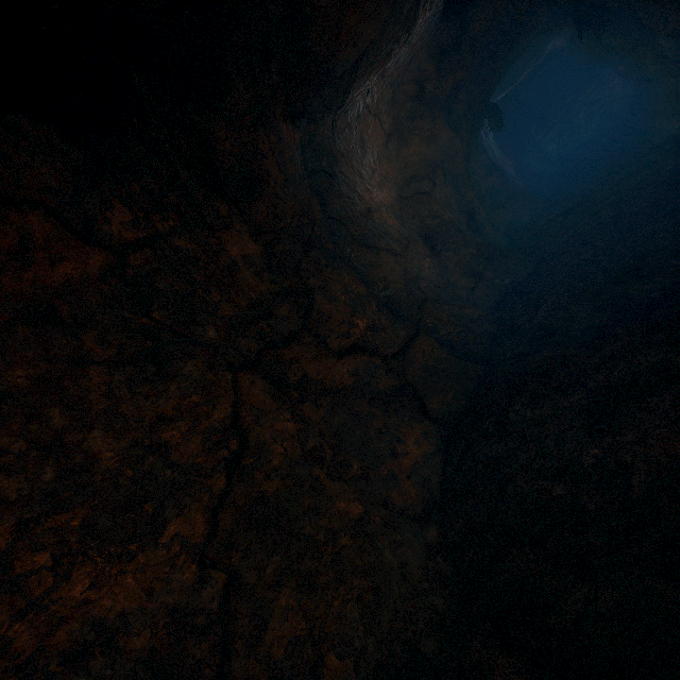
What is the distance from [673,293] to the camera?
160 inches

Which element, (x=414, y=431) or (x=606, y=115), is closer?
(x=414, y=431)

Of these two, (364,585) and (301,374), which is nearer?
(364,585)

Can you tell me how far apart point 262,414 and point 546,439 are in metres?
2.84

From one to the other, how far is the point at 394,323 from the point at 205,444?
129 inches

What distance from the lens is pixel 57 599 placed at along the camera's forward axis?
2.25 m

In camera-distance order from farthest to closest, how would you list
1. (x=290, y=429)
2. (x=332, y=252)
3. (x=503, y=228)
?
(x=503, y=228), (x=332, y=252), (x=290, y=429)

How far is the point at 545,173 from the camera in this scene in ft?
66.9

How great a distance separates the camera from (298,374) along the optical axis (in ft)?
12.9

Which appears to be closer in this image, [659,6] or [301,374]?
[301,374]

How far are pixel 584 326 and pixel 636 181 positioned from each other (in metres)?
6.64

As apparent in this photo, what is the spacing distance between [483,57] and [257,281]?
337 inches

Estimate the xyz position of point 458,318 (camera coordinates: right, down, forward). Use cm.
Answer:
(210, -39, 604)

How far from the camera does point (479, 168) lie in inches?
493

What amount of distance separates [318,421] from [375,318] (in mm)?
1891

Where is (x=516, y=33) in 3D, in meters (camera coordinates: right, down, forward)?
(4.22, -7.32, 8.12)

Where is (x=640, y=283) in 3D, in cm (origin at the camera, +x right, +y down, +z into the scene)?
(391, -74, 443)

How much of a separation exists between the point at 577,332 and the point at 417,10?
4629mm

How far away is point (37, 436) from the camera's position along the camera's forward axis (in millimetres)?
2279

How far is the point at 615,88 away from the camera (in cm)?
1859

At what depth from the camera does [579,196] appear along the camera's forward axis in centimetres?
1097

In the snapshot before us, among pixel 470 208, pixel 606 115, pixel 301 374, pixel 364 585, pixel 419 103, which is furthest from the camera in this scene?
pixel 606 115

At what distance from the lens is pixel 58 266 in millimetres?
2432
